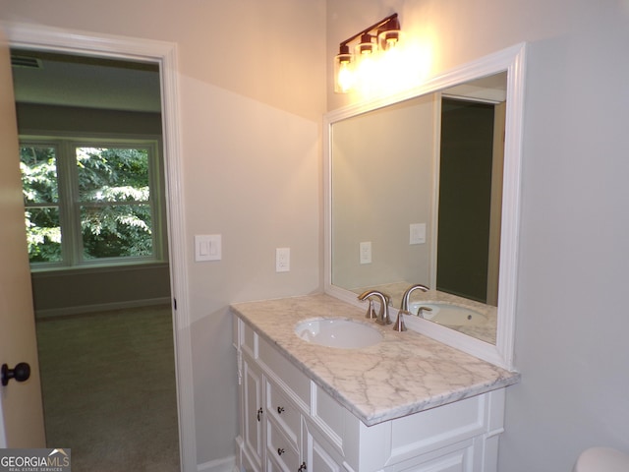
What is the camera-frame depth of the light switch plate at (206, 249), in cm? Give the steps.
Opposite edges: (194, 247), (221, 247)
Real span across the line of sight: about 13.2 cm
Span in the image = 221 - 194 = 27 px
Focal length: about 410 px
Depth = focal length * real span / span in the image = 410 * 13.2 / 27 = 200.4 cm
